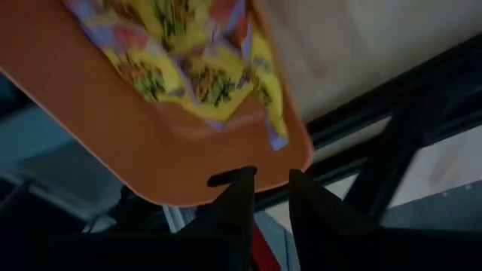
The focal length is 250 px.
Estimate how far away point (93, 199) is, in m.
1.74
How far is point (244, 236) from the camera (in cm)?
7.1
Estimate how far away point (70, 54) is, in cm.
16.6
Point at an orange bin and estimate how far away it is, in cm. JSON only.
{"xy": [164, 162], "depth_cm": 21.3}
